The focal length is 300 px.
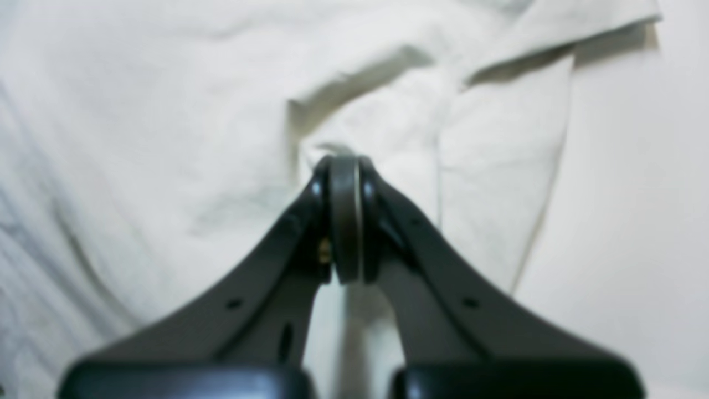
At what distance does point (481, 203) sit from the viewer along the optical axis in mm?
166

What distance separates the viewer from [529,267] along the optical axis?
0.527 feet

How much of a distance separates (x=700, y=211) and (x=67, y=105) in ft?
1.265

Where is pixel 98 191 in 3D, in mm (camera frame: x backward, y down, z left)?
(-193, -5, 165)

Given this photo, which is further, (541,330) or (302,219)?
(302,219)

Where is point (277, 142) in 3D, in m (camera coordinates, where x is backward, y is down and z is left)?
(-0.182, -0.034, 0.047)

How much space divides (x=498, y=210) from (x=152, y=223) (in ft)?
0.671

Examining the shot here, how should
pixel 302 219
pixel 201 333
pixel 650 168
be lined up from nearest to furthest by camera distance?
pixel 201 333, pixel 302 219, pixel 650 168

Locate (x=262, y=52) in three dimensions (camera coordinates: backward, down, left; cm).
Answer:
(-18.9, -9.2, 5.8)

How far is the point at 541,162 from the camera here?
6.51 inches

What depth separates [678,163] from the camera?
6.32 inches

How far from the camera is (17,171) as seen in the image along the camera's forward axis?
20.3cm

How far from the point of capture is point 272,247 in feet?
0.246

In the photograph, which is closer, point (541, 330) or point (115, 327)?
point (541, 330)

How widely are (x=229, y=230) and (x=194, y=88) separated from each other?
0.093 m

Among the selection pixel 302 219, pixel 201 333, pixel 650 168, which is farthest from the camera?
pixel 650 168

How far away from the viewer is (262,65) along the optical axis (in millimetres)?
188

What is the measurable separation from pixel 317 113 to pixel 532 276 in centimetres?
15.1

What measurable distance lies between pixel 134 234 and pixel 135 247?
0.034 feet

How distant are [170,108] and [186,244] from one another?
0.285ft

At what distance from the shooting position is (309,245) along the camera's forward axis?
86mm

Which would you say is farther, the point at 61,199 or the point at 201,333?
the point at 61,199

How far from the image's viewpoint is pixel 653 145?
6.41 inches
